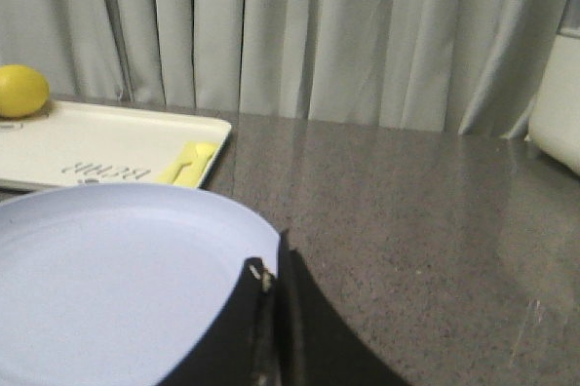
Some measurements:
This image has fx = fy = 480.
In the photo, does the plate @ (91, 286) appear to the left of the hand?
=> Yes.
What distance is the plate @ (91, 286) from the camera at? Tell me briefly.
=> About 31.8cm.
